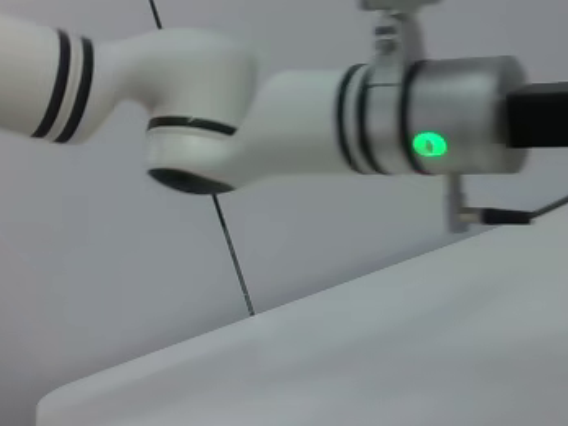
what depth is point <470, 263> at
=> 880 mm.
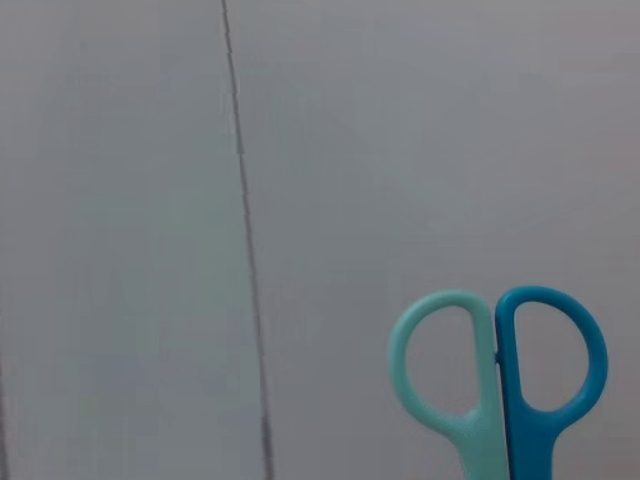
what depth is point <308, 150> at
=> 489 mm.
